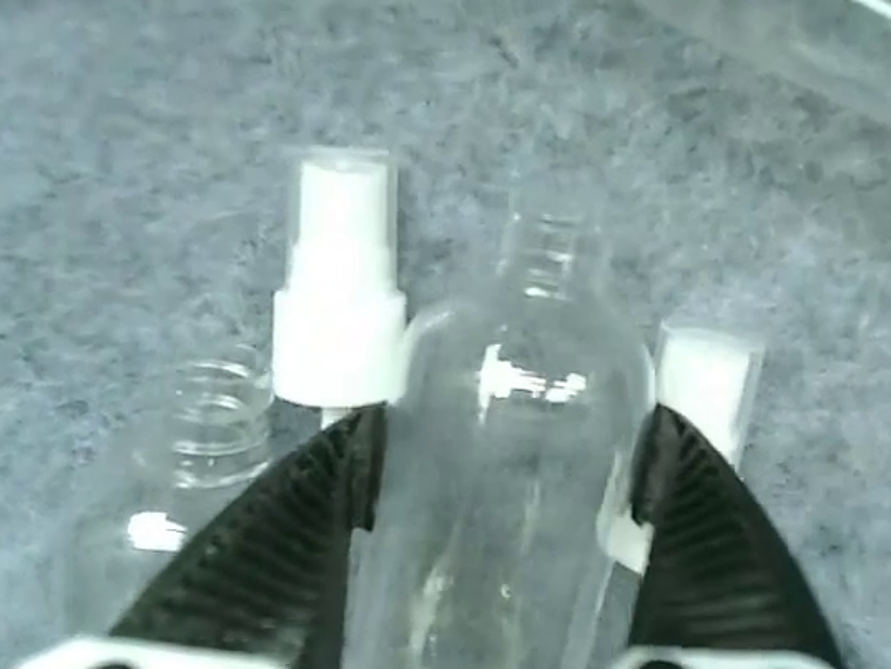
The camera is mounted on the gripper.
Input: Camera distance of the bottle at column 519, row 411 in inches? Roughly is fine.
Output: 5
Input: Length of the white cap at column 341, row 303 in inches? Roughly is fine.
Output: 2
